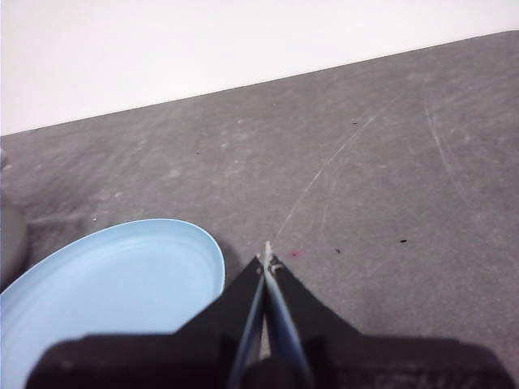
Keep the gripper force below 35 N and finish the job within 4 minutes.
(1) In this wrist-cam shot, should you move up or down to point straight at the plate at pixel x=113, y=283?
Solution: Down.
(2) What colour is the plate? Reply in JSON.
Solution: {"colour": "light blue"}
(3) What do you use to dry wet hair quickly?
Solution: A hairdryer
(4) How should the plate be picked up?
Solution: Grip its rim gently
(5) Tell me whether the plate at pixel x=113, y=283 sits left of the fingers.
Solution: Yes.
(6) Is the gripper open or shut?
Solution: The gripper's fingers look shut, with their tips together.
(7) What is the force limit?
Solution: The gripper force must stay below 35 N.
